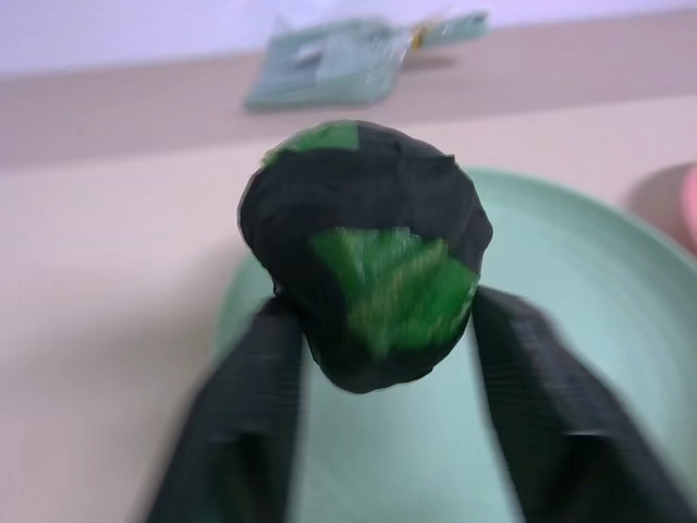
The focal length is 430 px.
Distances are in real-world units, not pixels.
Say how far point column 347, row 245 is from point column 298, row 392. Roughly is fine.
~3 centimeters
For this image, determine the depth of point column 301, row 155. Roughly is fine.
~9 centimeters
In this image, is point column 298, row 392 over 10 centimeters away from the camera? (Y/N)
N
